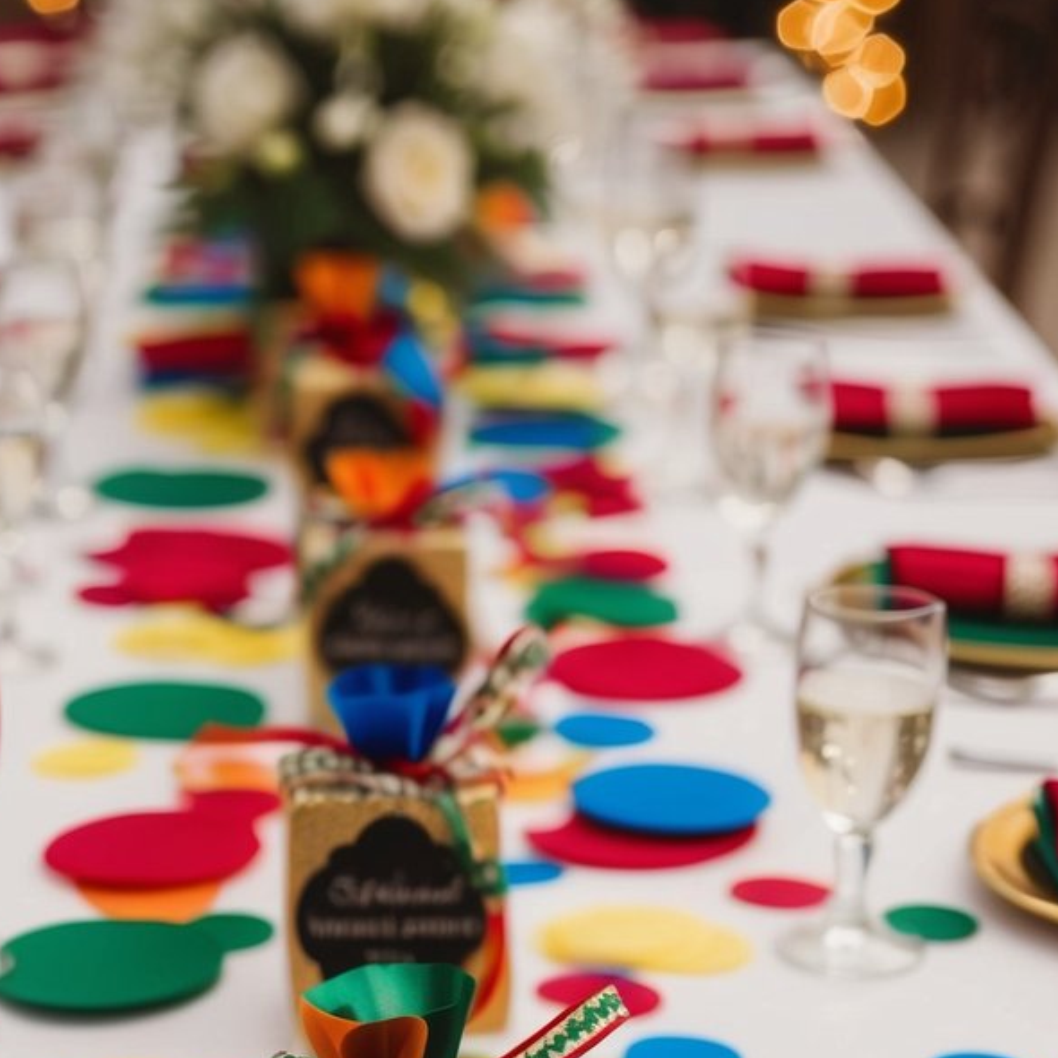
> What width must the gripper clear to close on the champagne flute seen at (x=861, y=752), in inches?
2.0in
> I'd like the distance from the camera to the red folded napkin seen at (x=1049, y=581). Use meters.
1.873m
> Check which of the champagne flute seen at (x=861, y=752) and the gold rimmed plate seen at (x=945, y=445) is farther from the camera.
The gold rimmed plate
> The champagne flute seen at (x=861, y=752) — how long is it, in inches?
6.4in
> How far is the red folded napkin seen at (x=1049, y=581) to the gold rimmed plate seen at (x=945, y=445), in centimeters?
40.7cm
